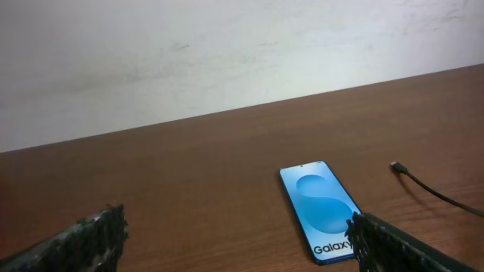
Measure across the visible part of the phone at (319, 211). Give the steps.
Real size: about 7.5 cm
Edges: (298, 220), (352, 199)
Size in pixels = sqrt((352 - 298)^2 + (220 - 199)^2) = 58 px
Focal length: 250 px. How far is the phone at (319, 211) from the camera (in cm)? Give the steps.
Distance from the camera = focal length * real size / size in pixels = 250 * 7.5 / 58 = 32.3 cm
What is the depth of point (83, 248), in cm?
7.5
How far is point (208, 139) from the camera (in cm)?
51.3
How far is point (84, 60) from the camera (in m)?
0.535
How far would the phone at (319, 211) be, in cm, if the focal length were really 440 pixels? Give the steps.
Distance from the camera = focal length * real size / size in pixels = 440 * 7.5 / 58 = 56.9 cm
